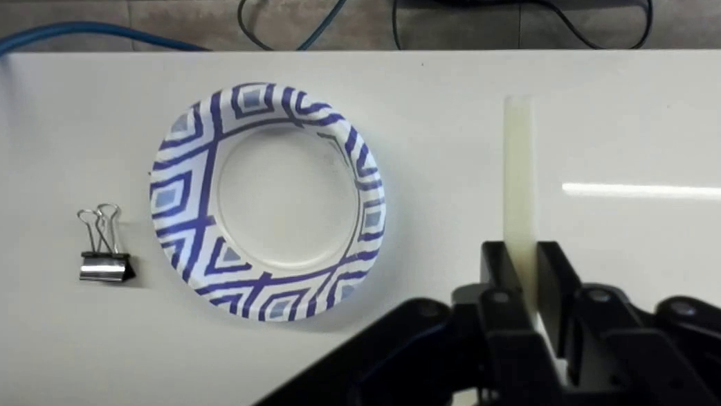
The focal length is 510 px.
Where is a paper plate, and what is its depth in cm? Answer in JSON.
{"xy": [267, 199], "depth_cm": 34.8}
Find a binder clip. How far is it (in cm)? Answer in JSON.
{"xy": [107, 267], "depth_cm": 35.8}
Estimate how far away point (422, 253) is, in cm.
34.7
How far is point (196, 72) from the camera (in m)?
0.342
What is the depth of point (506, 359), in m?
0.096
